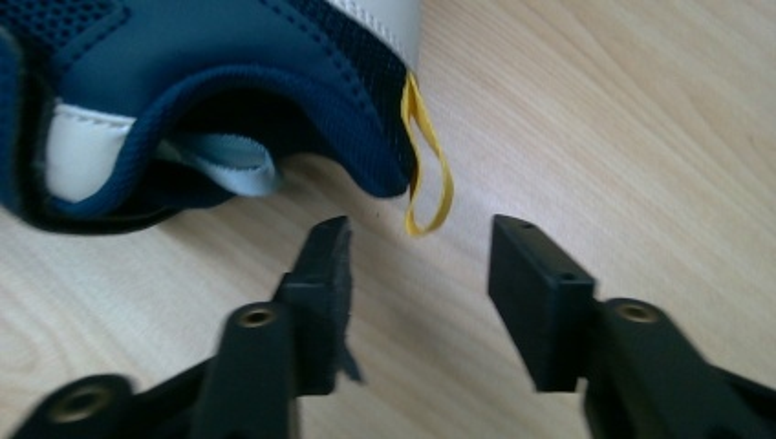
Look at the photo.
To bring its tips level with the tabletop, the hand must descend 1.4 in.
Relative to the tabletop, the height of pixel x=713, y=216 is 0.0 in.
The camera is 5.7 in above the tabletop.
